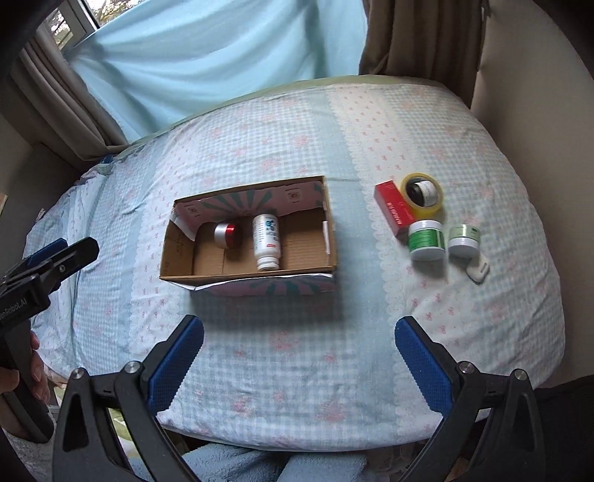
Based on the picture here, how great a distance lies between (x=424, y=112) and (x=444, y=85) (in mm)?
375

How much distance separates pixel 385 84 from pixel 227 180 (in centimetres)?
60.4

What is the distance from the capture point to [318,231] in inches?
17.13

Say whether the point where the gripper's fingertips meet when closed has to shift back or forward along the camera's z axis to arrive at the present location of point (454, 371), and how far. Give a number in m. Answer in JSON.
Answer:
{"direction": "back", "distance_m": 0.067}

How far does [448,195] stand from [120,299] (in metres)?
0.858

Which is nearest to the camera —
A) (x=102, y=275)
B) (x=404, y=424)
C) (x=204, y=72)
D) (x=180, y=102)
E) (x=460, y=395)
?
(x=460, y=395)

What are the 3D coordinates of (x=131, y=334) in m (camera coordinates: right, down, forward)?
(-0.416, 0.202, 0.433)

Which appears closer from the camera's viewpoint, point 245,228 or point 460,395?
point 460,395

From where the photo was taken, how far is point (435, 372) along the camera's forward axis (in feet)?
0.222

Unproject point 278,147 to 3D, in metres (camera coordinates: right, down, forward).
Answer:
(-0.048, -0.272, 0.535)

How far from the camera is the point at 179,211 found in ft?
1.388

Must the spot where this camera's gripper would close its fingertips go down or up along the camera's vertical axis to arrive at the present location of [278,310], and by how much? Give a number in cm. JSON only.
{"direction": "down", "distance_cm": 6.5}

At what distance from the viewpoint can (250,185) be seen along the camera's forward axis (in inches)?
15.19

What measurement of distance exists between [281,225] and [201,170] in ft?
1.024

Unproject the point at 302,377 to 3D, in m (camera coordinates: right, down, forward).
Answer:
(0.007, 0.211, 0.346)

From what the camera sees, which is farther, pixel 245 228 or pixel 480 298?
pixel 245 228

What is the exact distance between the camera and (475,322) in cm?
30.9

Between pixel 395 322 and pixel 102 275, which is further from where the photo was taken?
pixel 102 275

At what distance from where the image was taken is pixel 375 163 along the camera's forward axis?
0.467m

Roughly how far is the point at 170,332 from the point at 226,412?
0.684 ft

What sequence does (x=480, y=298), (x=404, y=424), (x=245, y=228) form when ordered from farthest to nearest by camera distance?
1. (x=245, y=228)
2. (x=480, y=298)
3. (x=404, y=424)

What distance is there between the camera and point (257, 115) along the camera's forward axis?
601 millimetres

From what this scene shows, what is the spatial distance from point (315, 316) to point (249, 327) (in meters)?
0.122

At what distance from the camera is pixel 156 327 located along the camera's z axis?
0.428 m

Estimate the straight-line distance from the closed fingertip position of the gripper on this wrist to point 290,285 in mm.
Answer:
230

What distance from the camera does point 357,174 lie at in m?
0.466

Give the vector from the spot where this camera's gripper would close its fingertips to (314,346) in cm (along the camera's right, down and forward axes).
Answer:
(2.6, 12.1, 23.5)
